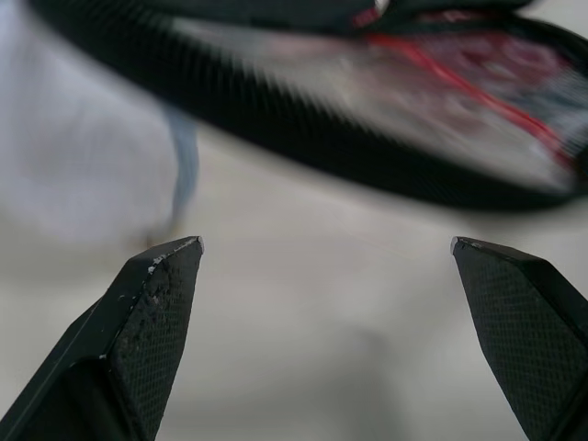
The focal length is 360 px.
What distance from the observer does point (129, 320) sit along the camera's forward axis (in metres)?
0.060

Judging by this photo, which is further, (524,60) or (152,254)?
(524,60)

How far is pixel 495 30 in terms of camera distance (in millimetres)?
212

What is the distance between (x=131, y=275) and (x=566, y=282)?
8.3 centimetres

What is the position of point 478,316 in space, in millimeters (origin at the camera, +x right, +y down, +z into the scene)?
(45, 23, 89)

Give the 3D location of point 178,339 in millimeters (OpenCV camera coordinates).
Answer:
(-25, 26, 80)

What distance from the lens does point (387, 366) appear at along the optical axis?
0.122 meters

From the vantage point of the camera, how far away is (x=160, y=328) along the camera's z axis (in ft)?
0.232

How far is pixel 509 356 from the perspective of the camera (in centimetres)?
7.5

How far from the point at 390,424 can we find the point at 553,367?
0.062 meters

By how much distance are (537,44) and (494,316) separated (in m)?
0.205

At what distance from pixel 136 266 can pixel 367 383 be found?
86 mm

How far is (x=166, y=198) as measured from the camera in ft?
0.517

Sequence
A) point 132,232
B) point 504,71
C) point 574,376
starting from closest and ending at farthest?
point 574,376 < point 132,232 < point 504,71

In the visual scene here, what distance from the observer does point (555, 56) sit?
0.206 meters

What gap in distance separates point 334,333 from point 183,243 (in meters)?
0.066

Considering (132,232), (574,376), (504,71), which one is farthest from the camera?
(504,71)

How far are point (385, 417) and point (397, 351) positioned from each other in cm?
2.1

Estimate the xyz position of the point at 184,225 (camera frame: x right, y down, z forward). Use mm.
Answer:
(-45, 1, 149)

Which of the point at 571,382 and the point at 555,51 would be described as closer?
the point at 571,382

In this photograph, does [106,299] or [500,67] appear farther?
[500,67]

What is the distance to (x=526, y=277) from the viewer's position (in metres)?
0.071

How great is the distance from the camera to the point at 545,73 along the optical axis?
0.200m
